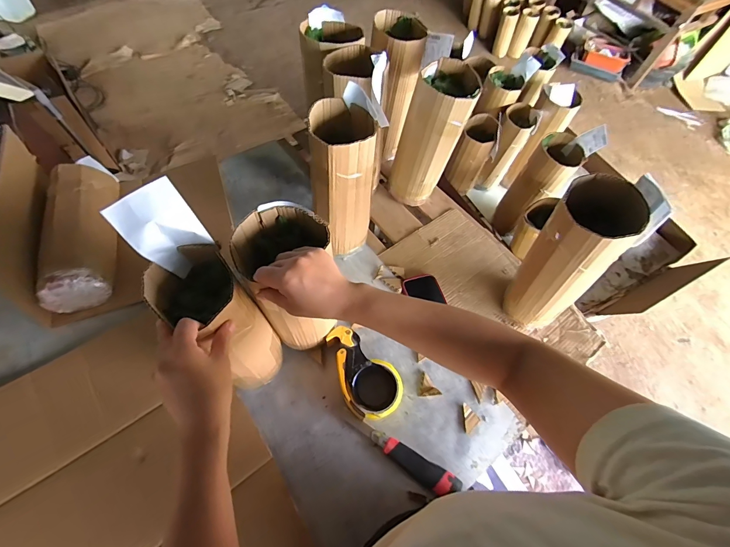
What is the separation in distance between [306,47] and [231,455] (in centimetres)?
75.9

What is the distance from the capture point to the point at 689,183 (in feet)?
6.239

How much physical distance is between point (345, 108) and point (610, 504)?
1.943 ft

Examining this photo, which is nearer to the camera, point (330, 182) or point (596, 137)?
point (330, 182)

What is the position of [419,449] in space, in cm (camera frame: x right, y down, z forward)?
(9.3, 30.3, 57.8)

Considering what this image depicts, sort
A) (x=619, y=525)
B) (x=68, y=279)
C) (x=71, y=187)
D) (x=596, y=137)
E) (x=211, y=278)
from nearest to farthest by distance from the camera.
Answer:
(x=619, y=525) → (x=211, y=278) → (x=68, y=279) → (x=71, y=187) → (x=596, y=137)

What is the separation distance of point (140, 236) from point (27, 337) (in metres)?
0.537

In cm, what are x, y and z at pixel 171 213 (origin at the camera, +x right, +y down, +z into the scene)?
(-21.8, -6.7, 37.9)

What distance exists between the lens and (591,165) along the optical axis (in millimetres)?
1370

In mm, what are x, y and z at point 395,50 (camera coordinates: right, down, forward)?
(60, -448, 675)

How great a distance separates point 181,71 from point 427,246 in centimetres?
229.2

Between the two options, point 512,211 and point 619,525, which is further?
point 512,211

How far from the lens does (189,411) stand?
31.5 centimetres

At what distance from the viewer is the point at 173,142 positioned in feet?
6.541

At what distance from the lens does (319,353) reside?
2.151 ft

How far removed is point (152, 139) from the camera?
6.558 ft

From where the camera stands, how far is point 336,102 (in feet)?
1.865

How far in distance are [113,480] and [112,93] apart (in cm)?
246.0

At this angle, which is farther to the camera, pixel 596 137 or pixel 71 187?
pixel 596 137

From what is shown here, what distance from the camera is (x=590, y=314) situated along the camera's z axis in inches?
41.73

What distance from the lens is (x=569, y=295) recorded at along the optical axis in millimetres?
557

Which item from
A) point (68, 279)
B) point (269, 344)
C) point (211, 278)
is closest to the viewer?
point (211, 278)

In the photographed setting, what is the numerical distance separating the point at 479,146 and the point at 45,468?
3.979ft
